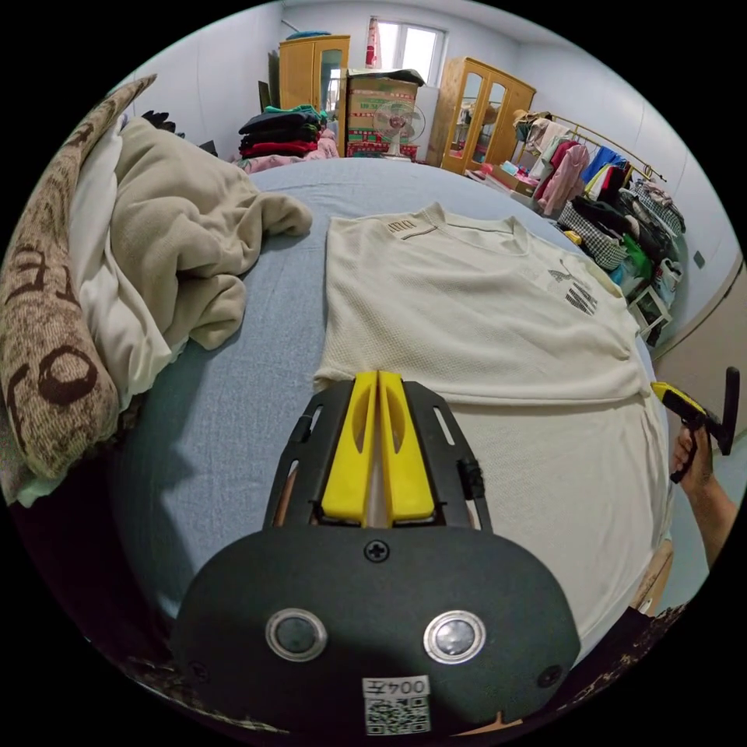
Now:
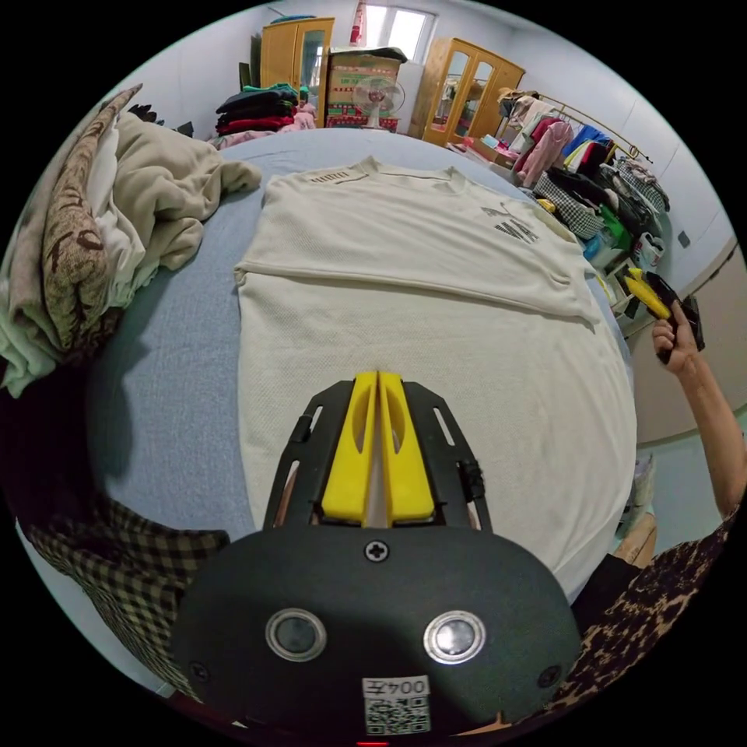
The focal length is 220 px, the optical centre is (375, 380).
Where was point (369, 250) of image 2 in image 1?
[474, 352]
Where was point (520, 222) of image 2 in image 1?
[581, 285]
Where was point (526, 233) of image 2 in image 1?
[588, 300]
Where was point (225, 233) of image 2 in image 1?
[277, 301]
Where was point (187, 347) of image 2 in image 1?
[255, 482]
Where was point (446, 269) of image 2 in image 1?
[544, 371]
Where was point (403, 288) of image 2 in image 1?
[512, 404]
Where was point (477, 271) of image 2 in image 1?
[567, 367]
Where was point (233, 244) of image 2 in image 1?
[292, 322]
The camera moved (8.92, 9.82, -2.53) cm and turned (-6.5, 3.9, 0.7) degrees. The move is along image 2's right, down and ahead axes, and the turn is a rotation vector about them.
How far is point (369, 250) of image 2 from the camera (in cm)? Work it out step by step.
Same point in image 1: (474, 352)
Lens distortion: too large to triangulate
Depth by eye ≈ 23.1 cm
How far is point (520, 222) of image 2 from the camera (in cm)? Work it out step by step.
Same point in image 1: (581, 285)
Lens distortion: too large to triangulate
Depth by eye ≈ 33.2 cm
